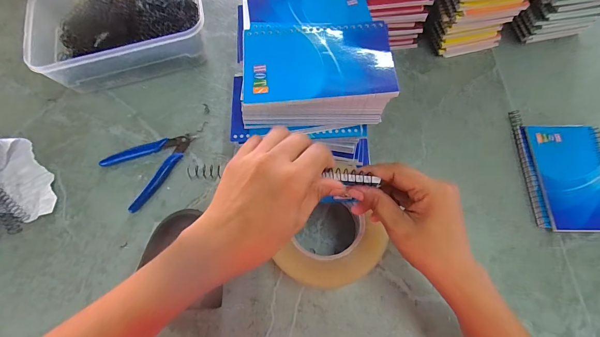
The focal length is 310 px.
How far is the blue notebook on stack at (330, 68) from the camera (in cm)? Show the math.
Edges: (243, 65), (393, 58)
Actual size across the view: about 13.3 cm
Size in the image = sqrt((393 - 243)^2 + (65 - 58)^2) = 150 px
Depth = focal length * actual size / size in the image = 310 * 13.3 / 150 = 27.5 cm
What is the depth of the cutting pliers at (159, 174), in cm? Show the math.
Edges: (99, 164), (194, 137)
Actual size across the view: about 13.1 cm
Size in the image = sqrt((194 - 99)^2 + (164 - 137)^2) = 99 px
Depth = focal length * actual size / size in the image = 310 * 13.1 / 99 = 41.0 cm
